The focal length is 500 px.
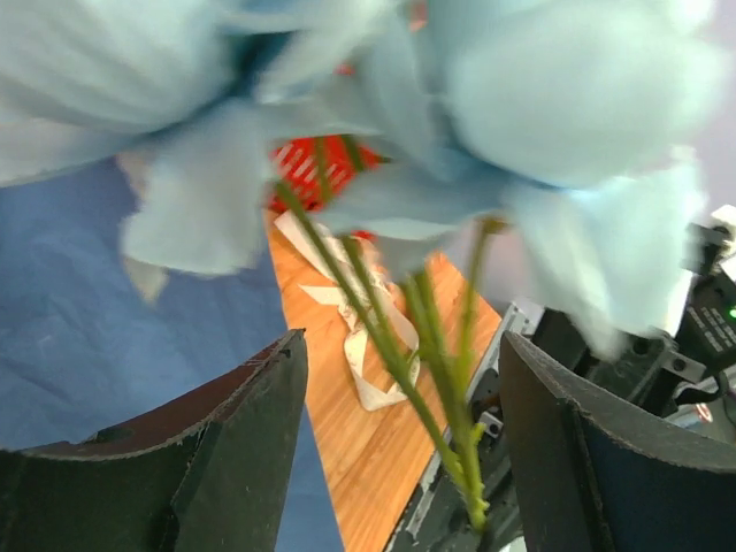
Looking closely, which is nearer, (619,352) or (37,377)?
(619,352)

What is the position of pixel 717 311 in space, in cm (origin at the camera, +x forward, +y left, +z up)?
(26.9, -20.1, -2.0)

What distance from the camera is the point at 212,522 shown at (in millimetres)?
75

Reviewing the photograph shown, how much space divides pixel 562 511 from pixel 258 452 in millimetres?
57

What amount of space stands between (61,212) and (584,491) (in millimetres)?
473

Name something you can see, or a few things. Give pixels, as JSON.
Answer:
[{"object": "cream ribbon", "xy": [360, 339]}, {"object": "blue blooms", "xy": [565, 92]}]

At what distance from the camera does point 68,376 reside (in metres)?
0.38

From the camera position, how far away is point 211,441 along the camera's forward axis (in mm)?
75

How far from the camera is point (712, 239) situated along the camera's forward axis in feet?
0.71

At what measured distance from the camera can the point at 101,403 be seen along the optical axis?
379 mm

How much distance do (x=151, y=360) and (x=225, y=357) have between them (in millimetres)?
65

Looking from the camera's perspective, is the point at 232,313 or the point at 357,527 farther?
the point at 232,313

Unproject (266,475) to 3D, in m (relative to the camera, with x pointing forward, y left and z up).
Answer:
(0.102, 0.020, -0.041)

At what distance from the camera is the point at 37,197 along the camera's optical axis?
0.43 m

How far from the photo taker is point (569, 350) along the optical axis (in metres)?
0.23

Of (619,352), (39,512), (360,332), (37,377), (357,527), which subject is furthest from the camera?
(360,332)

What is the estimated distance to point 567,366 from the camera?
0.23 m

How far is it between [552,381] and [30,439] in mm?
364
